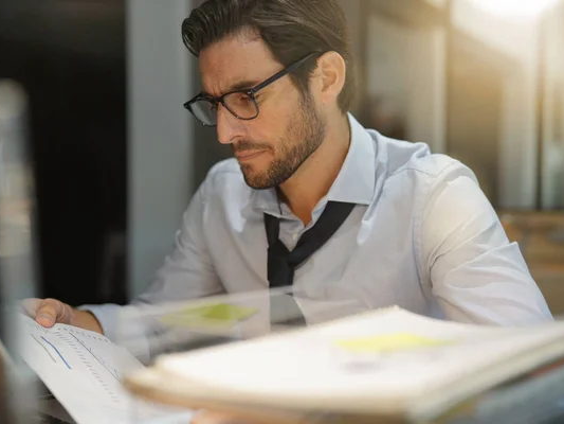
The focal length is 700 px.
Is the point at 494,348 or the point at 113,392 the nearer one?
the point at 494,348

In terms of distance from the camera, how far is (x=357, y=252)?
1.12 m

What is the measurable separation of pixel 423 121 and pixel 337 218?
9.7 inches

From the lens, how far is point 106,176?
117 cm

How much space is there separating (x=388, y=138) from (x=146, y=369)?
71cm

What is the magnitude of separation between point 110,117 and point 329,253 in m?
0.43

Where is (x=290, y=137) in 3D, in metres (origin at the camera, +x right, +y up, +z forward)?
(0.01, 0.12, 1.10)

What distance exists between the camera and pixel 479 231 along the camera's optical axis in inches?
41.6

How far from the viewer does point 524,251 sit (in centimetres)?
114

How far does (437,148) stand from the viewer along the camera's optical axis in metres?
1.21

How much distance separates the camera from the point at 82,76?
44.4 inches

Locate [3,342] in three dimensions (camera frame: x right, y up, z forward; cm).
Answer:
(-28, -13, 69)

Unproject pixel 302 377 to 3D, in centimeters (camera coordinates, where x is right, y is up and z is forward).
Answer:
(2, -13, 56)

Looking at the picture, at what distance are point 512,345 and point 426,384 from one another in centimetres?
15

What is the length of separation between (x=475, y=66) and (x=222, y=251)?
0.56m

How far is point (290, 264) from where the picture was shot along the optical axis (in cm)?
111

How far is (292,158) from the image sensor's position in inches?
44.0

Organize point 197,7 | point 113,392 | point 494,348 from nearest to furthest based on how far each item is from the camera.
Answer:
point 494,348, point 113,392, point 197,7

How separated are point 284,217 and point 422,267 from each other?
0.24 metres

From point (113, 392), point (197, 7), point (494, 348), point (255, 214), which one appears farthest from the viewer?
point (255, 214)

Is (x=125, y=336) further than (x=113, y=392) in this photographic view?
Yes

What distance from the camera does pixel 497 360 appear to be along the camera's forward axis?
1.97ft

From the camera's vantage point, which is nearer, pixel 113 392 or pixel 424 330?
pixel 424 330
